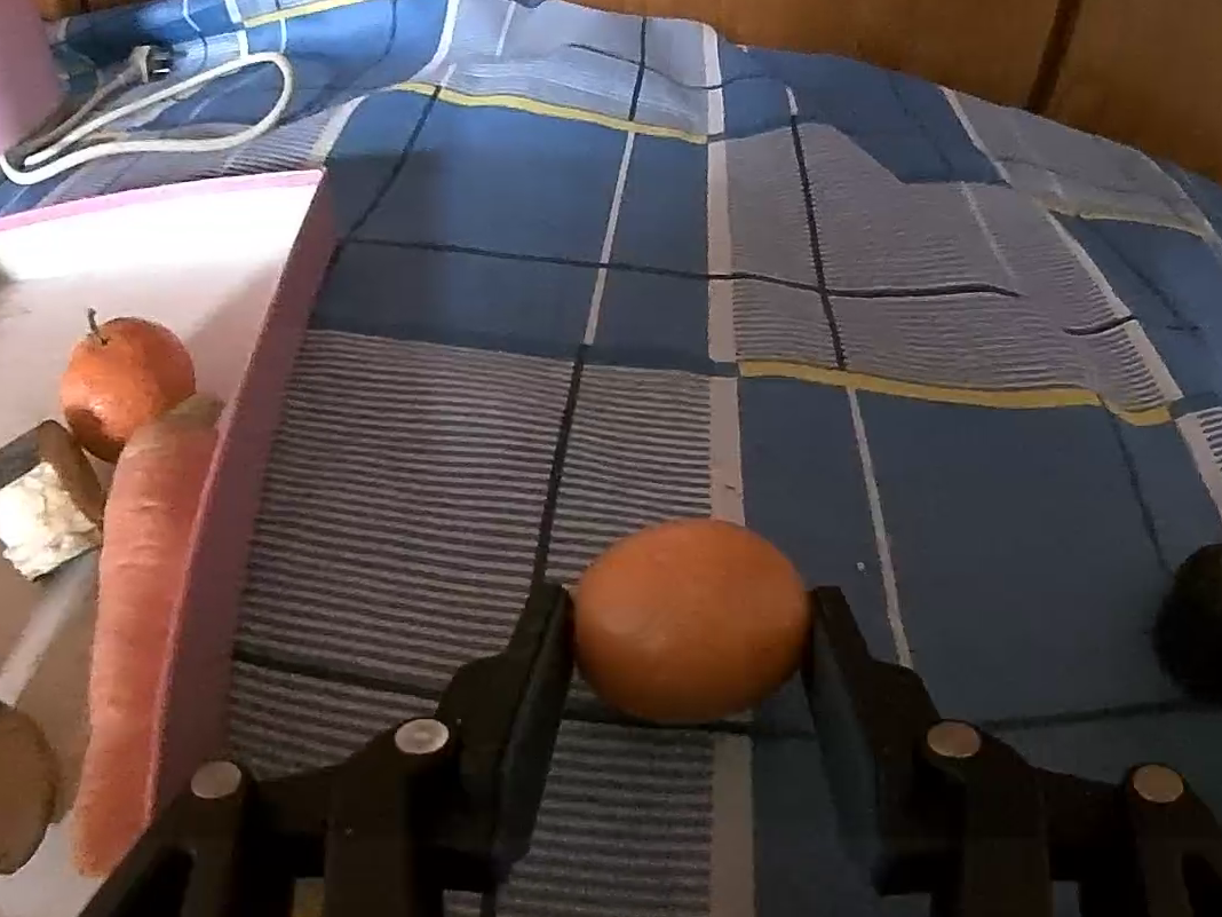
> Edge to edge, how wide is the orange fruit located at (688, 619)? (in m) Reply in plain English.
The orange fruit located at (688, 619) is roughly 0.038 m across.
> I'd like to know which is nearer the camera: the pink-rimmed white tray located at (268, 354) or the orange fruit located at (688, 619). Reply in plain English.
Looking at the pink-rimmed white tray located at (268, 354) and the orange fruit located at (688, 619), the camera sits closer to the orange fruit.
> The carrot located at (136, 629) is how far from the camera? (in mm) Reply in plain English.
The carrot located at (136, 629) has a depth from the camera of 94 mm.
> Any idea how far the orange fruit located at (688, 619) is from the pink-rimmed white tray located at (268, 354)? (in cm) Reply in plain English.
In the real scene, the orange fruit located at (688, 619) and the pink-rimmed white tray located at (268, 354) are separated by 12.2 cm, point to point.
